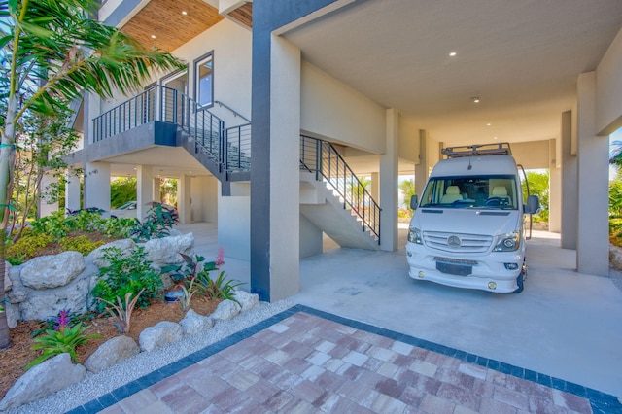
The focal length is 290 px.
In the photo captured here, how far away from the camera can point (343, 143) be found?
23.9ft

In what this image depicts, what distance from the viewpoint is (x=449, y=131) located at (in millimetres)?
11984

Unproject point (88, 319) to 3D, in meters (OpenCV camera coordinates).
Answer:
(-2.76, 1.40, 3.66)

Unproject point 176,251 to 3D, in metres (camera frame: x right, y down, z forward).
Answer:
(-2.28, 0.75, 4.98)

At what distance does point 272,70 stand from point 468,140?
12.3m

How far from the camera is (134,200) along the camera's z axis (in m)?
18.9

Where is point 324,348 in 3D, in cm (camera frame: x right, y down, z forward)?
(15, 159, 331)

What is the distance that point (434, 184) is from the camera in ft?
20.4

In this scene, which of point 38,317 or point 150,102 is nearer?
point 38,317

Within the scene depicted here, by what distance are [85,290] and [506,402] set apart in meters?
4.85

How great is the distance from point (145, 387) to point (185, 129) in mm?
6279

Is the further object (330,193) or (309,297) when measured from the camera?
(330,193)

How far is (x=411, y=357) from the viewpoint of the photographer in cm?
314

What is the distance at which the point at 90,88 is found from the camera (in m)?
3.51

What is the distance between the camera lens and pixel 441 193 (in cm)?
611

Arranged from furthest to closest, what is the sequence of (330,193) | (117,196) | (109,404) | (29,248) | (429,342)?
(117,196) → (330,193) → (29,248) → (429,342) → (109,404)

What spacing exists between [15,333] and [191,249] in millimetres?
2466

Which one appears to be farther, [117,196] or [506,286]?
[117,196]

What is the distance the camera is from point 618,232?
8156 millimetres

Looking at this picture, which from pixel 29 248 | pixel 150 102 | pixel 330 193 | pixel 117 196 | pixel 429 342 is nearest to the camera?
pixel 429 342

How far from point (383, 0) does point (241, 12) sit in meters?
3.39

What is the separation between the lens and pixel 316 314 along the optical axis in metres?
4.28

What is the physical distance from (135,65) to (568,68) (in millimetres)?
7748
